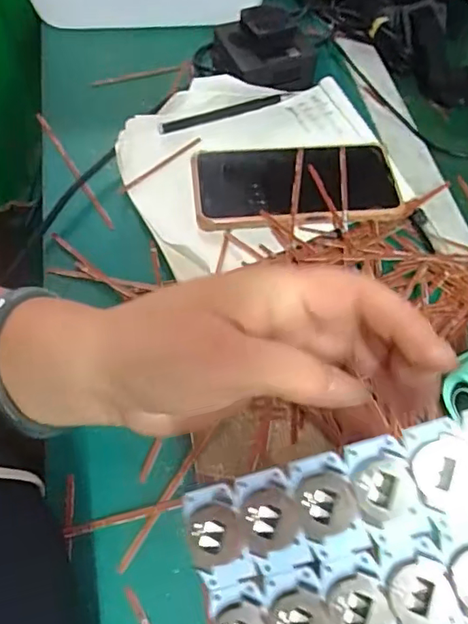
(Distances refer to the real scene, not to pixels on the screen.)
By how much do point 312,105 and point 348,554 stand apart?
41.9 cm

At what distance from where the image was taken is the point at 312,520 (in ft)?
0.531

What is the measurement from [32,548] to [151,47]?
473 millimetres

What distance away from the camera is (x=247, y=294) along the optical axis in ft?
0.674

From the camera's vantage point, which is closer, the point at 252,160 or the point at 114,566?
the point at 114,566

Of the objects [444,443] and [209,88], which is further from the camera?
[209,88]

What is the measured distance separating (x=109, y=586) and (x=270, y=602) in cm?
16.1

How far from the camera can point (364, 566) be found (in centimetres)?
15.8

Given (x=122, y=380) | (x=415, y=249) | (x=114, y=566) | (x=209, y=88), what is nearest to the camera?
(x=122, y=380)

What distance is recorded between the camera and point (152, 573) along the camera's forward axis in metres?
0.293

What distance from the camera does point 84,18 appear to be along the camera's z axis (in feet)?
1.728

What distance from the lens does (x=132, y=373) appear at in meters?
0.203

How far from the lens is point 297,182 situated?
0.418m

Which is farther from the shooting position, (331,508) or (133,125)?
(133,125)

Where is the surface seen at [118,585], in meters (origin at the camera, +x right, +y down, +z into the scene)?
(-0.062, 0.147, 0.290)

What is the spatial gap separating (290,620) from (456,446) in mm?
70

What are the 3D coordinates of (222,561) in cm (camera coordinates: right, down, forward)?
(-0.3, 7.7, 16.6)

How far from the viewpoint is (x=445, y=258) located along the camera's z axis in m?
0.408

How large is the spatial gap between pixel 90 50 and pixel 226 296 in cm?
45.4

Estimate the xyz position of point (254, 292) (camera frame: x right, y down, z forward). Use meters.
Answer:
(0.008, -0.007, 0.206)

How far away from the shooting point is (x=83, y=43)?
543 mm

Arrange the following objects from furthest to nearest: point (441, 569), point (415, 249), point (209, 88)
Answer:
point (209, 88)
point (415, 249)
point (441, 569)
